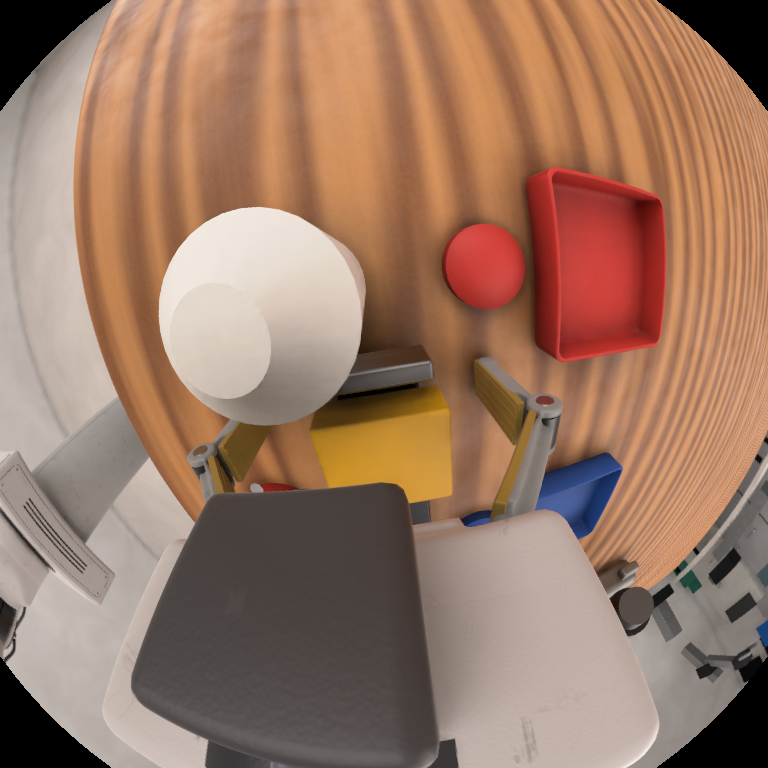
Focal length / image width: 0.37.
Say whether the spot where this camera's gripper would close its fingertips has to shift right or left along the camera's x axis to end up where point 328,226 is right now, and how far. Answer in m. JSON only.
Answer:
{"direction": "left", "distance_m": 0.020}

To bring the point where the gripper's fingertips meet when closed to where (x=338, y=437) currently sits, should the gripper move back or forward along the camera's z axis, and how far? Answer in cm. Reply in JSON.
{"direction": "back", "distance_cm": 5.3}

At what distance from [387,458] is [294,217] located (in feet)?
0.335

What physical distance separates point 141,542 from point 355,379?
2805 mm

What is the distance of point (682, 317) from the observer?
0.161 m

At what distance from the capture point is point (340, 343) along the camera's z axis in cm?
7.2

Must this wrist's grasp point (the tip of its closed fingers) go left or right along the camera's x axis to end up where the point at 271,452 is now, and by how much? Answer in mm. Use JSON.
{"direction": "left", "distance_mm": 73}

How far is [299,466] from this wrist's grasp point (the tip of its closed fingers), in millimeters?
81

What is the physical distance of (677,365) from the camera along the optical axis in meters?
0.183

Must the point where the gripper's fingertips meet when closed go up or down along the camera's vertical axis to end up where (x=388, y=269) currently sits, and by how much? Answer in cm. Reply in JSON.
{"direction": "up", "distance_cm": 7.0}

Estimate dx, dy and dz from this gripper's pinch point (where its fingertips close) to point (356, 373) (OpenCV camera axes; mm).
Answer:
(-2, -12, -51)

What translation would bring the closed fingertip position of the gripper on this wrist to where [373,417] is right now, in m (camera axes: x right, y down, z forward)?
(0.005, 0.007, -0.053)

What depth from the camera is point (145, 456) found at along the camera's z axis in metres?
0.470

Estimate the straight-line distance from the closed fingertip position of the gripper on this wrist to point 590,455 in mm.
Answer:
222

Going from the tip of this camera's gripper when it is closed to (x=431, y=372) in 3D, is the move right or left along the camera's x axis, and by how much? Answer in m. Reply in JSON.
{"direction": "right", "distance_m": 0.030}

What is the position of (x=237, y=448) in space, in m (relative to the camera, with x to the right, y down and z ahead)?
(-0.076, 0.034, 0.132)

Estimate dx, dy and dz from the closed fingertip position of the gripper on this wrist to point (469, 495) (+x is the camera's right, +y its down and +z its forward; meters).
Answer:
(0.083, 0.088, 0.050)

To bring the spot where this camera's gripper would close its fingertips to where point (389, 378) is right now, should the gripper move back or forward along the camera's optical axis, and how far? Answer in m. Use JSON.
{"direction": "back", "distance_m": 0.050}

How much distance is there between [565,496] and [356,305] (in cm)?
28.8

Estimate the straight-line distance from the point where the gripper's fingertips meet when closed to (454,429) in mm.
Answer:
66
